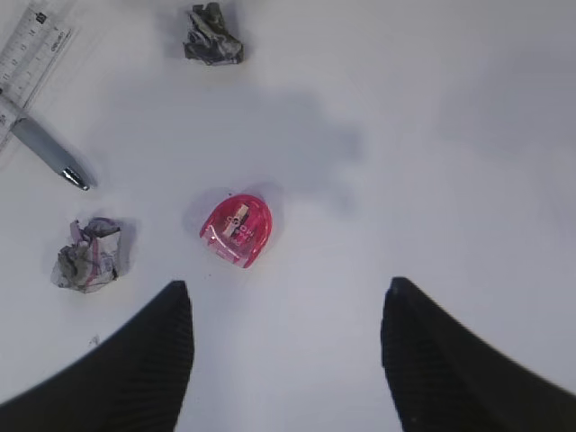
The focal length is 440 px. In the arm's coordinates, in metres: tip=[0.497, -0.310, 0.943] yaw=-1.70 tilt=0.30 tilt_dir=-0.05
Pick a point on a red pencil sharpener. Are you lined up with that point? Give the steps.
Red pencil sharpener: pixel (237, 229)
Spot straight below the gripper: (286, 209)
Gap right in the picture ≈ -0.029 m
Gap up in the picture ≈ -0.010 m
Picture right, in the arm's axes = (cos(yaw), sin(yaw)) = (cos(-1.70), sin(-1.70)) = (-0.129, -0.992)
Picture up, in the arm's axes = (-sin(yaw), cos(yaw)) = (0.992, -0.129)
Move = gap right × picture right + gap up × picture up = -0.029 × (-0.129, -0.992) + (-0.010) × (0.992, -0.129) = (-0.006, 0.030) m
Target = tip + move = (0.497, -0.310) + (-0.006, 0.030) = (0.491, -0.280) m
Length of the move = √((-0.006)² + 0.030²) = 0.031 m
Lined up (within 0.02 m)? 0.031 ≥ 0.02, so no
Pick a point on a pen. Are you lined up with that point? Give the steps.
Pen: pixel (24, 128)
Spot straight below the gripper: (286, 209)
Gap right in the picture ≈ -0.155 m
Gap up in the picture ≈ 0.048 m
Picture right, in the arm's axes = (cos(yaw), sin(yaw)) = (cos(-1.70), sin(-1.70)) = (-0.129, -0.992)
Picture up, in the arm's axes = (-sin(yaw), cos(yaw)) = (0.992, -0.129)
Move = gap right × picture right + gap up × picture up = -0.155 × (-0.129, -0.992) + 0.048 × (0.992, -0.129) = (0.068, 0.148) m
Target = tip + move = (0.497, -0.310) + (0.068, 0.148) = (0.565, -0.162) m
Length of the move = √(0.068² + 0.148²) = 0.163 m
Lined up (within 0.02 m)? 0.163 ≥ 0.02, so no
